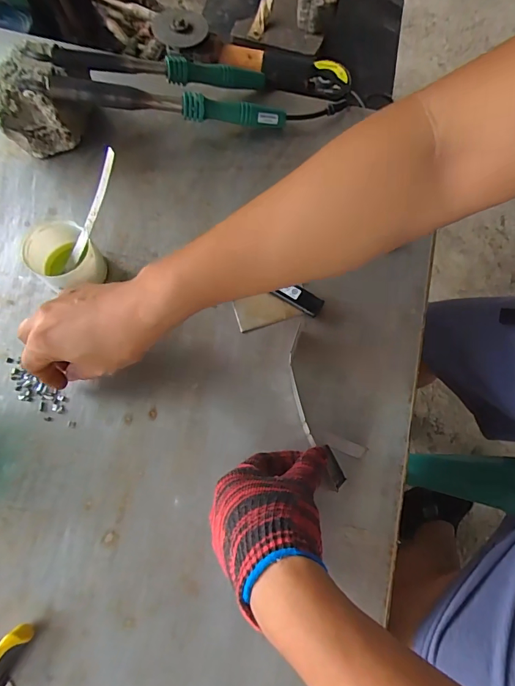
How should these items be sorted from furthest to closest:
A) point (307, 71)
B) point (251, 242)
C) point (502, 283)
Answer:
point (502, 283), point (307, 71), point (251, 242)

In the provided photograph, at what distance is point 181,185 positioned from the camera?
0.498 metres

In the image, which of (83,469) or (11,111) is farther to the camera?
(11,111)

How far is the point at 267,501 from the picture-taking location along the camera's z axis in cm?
28.4

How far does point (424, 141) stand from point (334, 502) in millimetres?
309

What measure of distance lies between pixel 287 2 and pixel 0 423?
0.944 meters

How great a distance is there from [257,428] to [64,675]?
0.832 ft

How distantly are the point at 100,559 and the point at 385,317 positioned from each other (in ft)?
1.210

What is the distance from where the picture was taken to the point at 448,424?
116.2 centimetres

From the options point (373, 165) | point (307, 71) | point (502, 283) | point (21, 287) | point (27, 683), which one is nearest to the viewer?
point (373, 165)

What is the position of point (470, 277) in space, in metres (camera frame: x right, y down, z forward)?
(0.704, -0.217, 1.303)

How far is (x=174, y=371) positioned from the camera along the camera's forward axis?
41.7 centimetres

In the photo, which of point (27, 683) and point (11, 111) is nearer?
point (27, 683)

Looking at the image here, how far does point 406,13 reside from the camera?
174.6 centimetres

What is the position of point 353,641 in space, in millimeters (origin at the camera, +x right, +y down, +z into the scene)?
(51, 157, 209)

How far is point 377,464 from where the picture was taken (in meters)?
0.390

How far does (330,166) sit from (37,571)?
411mm

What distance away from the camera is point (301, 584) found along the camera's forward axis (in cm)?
23.2

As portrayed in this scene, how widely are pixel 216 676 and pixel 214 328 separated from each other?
30.9 centimetres

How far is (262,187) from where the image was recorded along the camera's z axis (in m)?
0.499

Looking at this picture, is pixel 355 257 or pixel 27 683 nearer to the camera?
pixel 355 257

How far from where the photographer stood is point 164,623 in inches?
13.71

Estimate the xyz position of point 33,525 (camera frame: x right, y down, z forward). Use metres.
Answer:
(-0.203, 0.167, 0.377)
